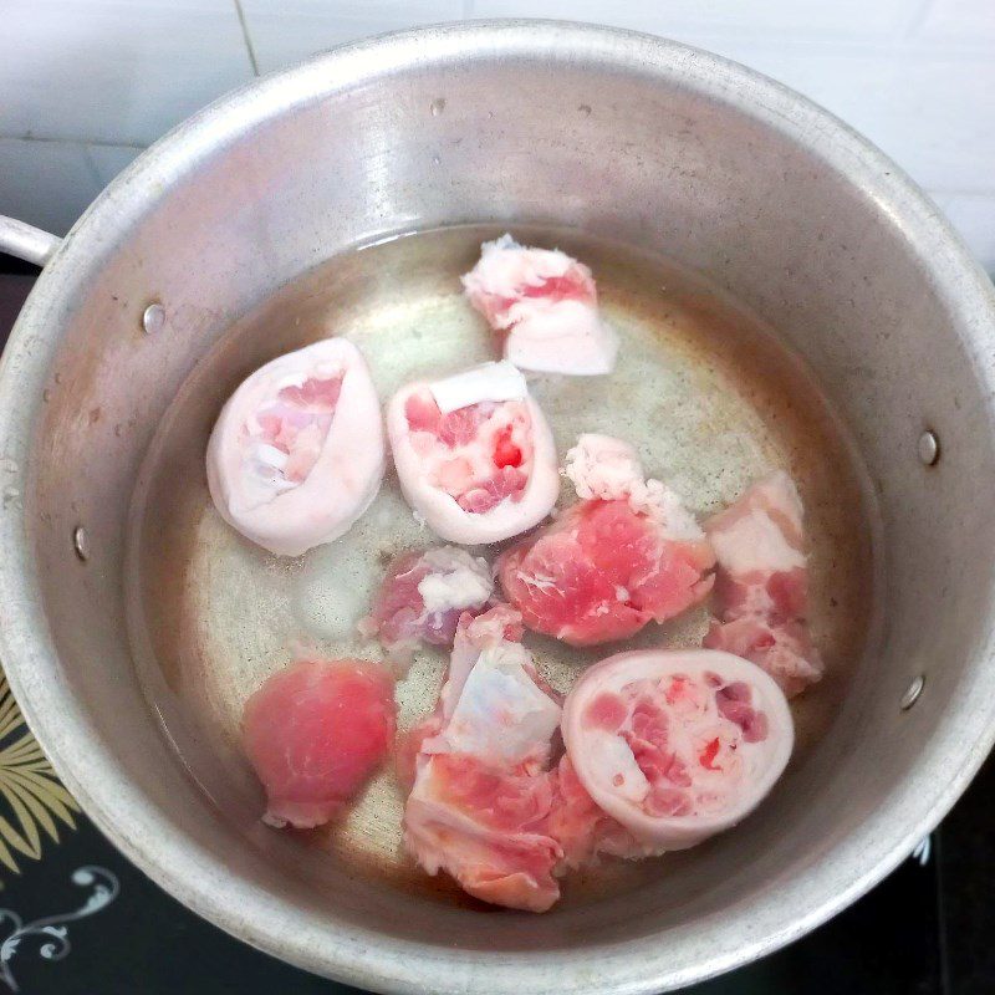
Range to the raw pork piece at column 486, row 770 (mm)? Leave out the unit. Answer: 422
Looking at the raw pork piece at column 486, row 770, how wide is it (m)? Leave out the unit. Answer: 0.044
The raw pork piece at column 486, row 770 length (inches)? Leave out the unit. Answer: 3.5
